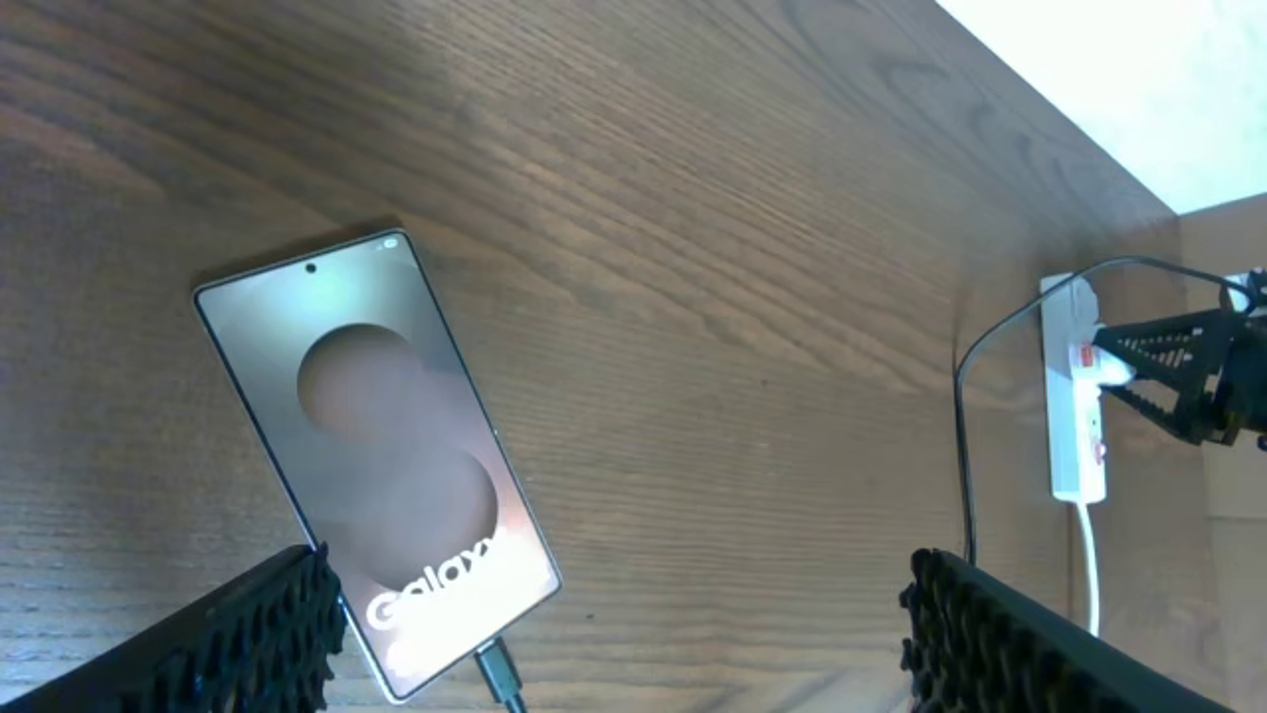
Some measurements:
Before I do anything, I need to know how wide the phone seen at (327, 327) is. Roughly is fine. 8 centimetres
How long is the phone seen at (327, 327), as best you can tell? Roughly is fine. 16 centimetres
Need depth of the phone seen at (327, 327) from the camera. Roughly is fine. 23 centimetres
